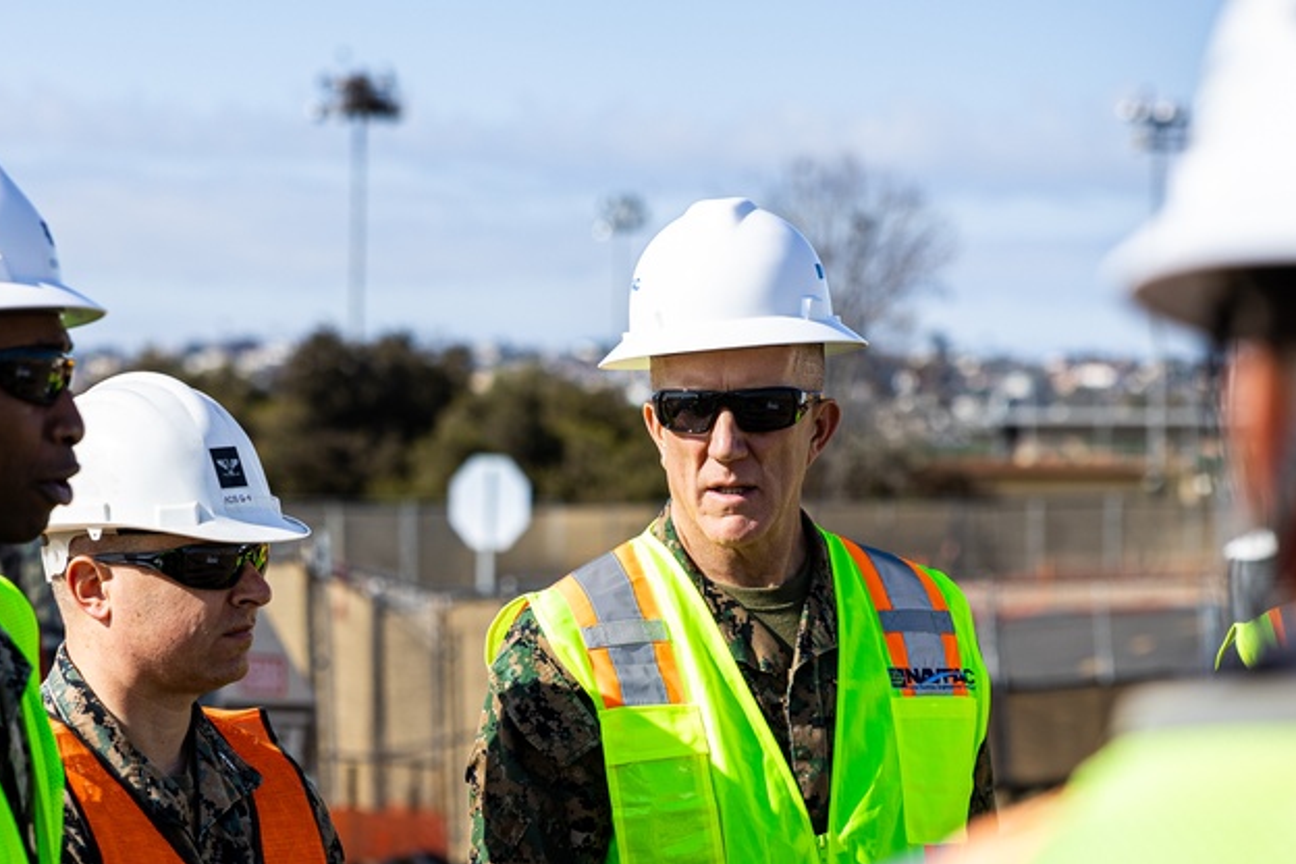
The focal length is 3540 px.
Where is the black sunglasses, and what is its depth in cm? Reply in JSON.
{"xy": [736, 403], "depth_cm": 339.0}
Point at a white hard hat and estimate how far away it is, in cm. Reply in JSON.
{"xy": [727, 287], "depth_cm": 342.6}
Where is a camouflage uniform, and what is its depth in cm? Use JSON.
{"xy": [576, 842], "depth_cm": 322.0}
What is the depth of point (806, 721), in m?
3.315
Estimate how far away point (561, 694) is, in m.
3.240
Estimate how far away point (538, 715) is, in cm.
323.7
